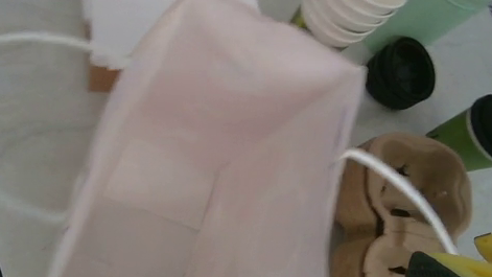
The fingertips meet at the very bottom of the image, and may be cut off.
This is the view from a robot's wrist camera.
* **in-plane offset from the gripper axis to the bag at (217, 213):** right by 0.7 inches; down by 7.6 inches
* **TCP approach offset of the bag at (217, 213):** 10.4 inches
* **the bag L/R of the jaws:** right
